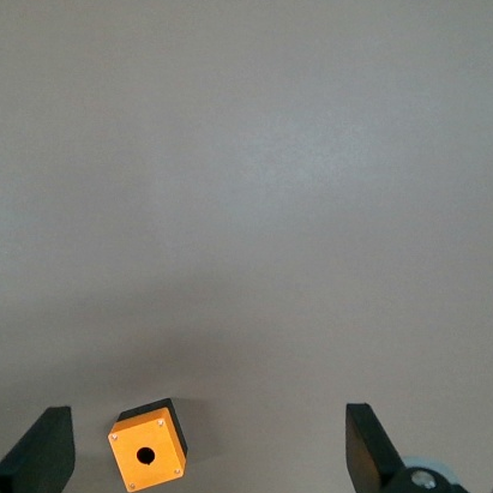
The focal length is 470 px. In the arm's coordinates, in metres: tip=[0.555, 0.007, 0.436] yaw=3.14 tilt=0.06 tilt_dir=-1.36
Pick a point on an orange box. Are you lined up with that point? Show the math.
Orange box: at (148, 444)
Spot straight below the gripper: (233, 269)
Offset right in the picture ≈ -0.106 m
Offset up in the picture ≈ -0.204 m
Picture right, in the arm's axes = (cos(yaw), sin(yaw)) = (cos(3.14), sin(3.14)) = (-1.000, 0.002)
Picture up, in the arm's axes = (-sin(yaw), cos(yaw)) = (-0.002, -1.000)
Move = offset right × picture right + offset up × picture up = -0.106 × (-1.000, 0.002) + (-0.204) × (-0.002, -1.000) = (0.106, 0.204) m
New position = tip + move = (0.555, 0.007) + (0.106, 0.204) = (0.661, 0.211) m
Length of the move = √(0.106² + 0.204²) = 0.230 m
Lined up (within 0.02 m)? 0.230 ≥ 0.02, so no
